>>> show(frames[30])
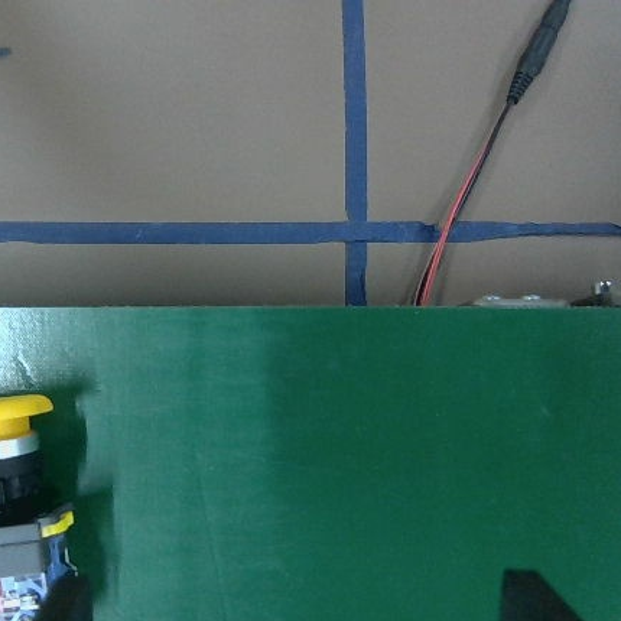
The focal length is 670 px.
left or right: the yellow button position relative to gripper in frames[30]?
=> Left.
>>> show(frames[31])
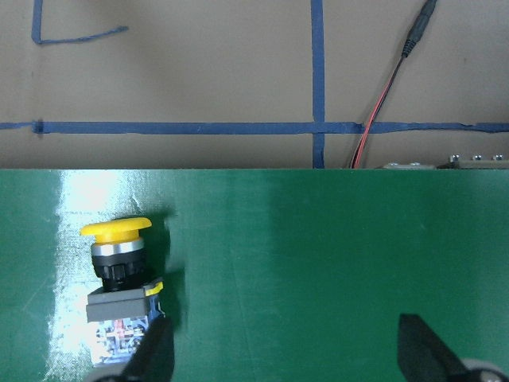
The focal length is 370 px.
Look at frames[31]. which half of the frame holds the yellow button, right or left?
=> Left.
